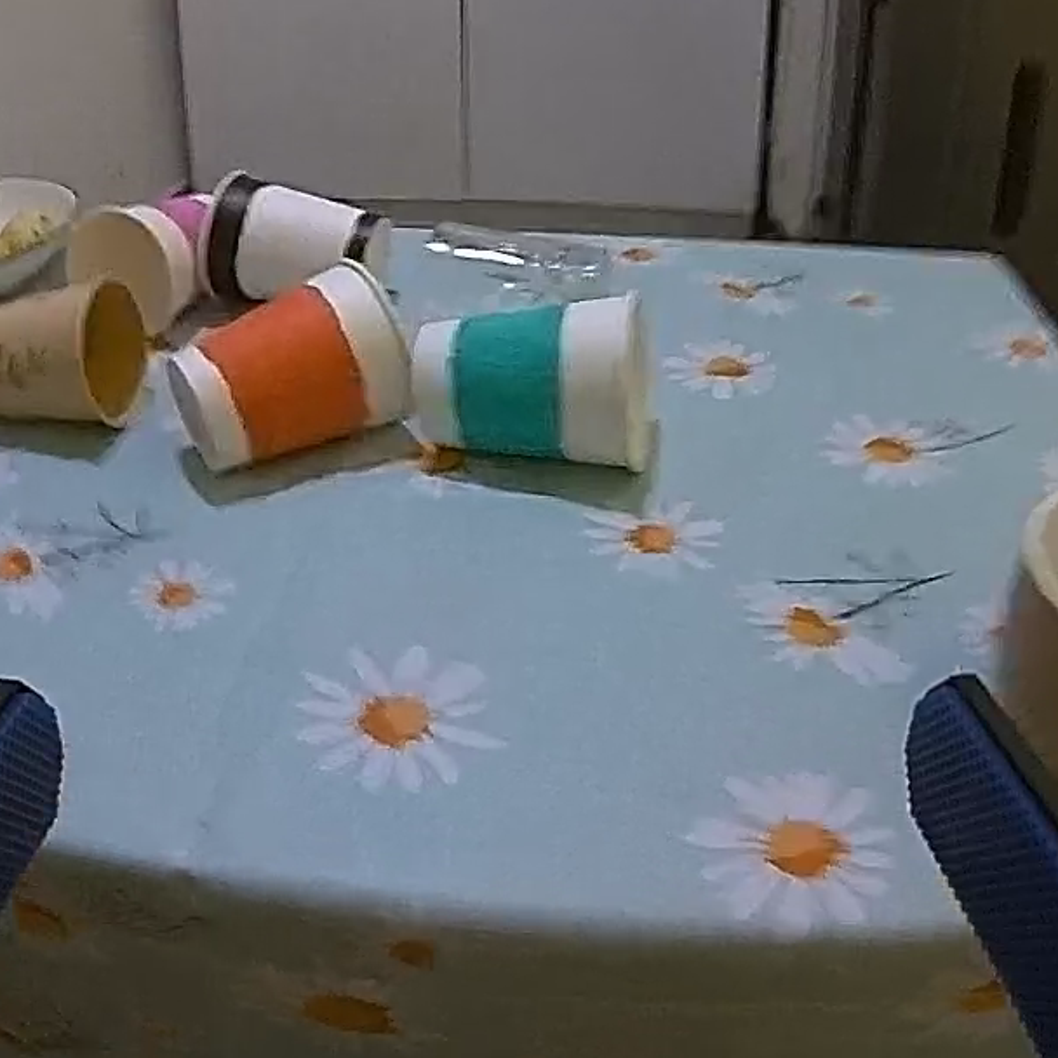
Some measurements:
**If the arm swaps the places of the teal-banded cup at [552, 380] and the orange-banded paper cup at [319, 364], which way does the teal-banded cup at [552, 380] travel in the image, right or left?**
Left.

**If a scanner read the photo column by column starting from the left, which would it reach first: the orange-banded paper cup at [319, 364] or the teal-banded cup at [552, 380]?**
The orange-banded paper cup.

